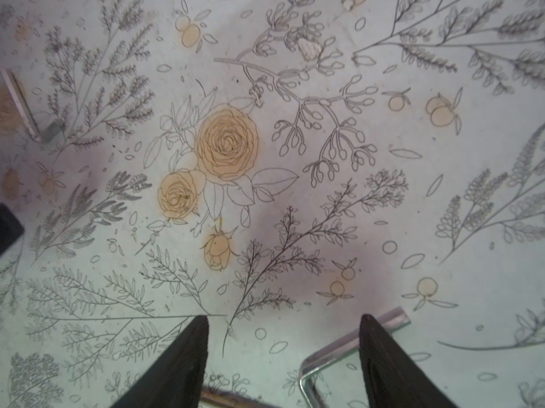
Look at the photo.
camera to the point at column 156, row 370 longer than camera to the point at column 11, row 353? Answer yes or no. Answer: No.
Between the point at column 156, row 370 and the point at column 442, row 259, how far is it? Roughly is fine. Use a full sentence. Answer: The point at column 442, row 259 and the point at column 156, row 370 are 12cm apart.
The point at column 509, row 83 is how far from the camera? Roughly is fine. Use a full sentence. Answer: The depth of the point at column 509, row 83 is 9cm.
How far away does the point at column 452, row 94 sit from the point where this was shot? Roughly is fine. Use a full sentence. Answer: The z-distance from the camera to the point at column 452, row 94 is 10cm.
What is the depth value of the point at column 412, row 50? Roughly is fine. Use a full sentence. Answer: The depth of the point at column 412, row 50 is 10cm.
